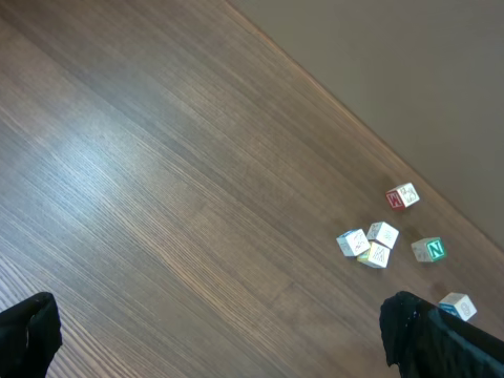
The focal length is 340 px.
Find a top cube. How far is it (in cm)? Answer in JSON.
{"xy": [401, 195], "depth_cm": 52.6}
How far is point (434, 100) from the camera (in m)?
0.475
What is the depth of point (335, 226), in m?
0.523
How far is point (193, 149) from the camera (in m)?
0.503
